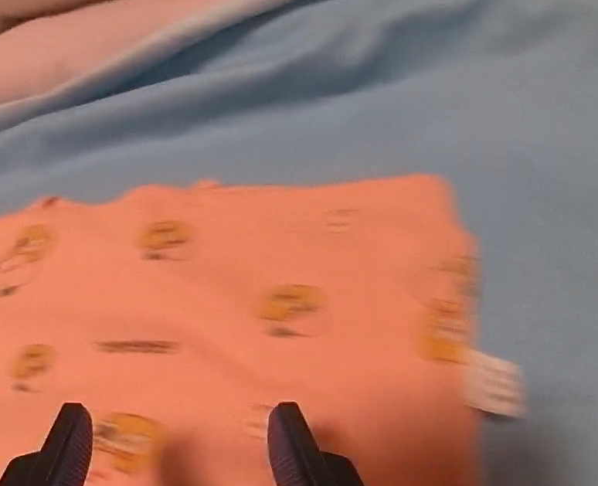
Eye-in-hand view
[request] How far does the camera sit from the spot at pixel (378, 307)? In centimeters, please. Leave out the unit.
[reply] 18.1
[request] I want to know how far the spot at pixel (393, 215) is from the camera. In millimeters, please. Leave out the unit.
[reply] 212
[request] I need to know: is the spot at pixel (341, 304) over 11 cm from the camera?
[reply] Yes.
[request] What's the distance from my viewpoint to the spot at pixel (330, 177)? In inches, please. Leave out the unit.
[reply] 9.5
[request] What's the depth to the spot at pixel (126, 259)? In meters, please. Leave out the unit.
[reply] 0.218
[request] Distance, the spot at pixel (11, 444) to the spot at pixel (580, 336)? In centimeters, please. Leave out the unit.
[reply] 23.1
